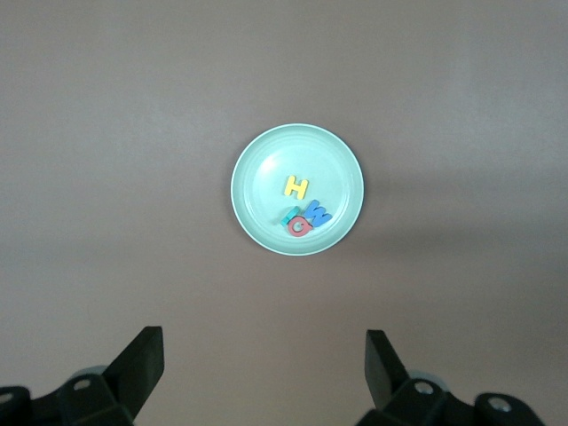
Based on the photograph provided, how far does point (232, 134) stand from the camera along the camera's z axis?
1.739 ft

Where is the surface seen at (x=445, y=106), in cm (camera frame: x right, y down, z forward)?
(24.1, -16.8, 52.0)

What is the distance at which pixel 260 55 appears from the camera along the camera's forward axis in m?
0.511

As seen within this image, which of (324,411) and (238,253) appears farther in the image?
(324,411)

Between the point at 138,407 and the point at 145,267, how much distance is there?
477mm

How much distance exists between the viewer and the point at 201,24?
50.5cm

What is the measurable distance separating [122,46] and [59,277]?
38.5cm

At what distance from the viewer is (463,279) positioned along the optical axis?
565 millimetres

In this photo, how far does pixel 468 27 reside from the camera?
502 mm

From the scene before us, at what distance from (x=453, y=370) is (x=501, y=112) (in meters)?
0.435

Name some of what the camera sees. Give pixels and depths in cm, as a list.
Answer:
- green plate (267, 160): 53.1 cm

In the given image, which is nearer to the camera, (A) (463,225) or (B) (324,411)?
(A) (463,225)

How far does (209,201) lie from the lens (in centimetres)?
54.7

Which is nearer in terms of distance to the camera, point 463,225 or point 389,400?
point 389,400

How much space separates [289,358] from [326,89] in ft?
1.463

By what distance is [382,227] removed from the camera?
55.2 centimetres

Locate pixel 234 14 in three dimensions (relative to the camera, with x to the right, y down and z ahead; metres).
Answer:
(-0.076, -0.297, 0.502)

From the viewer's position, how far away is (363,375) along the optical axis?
596 mm
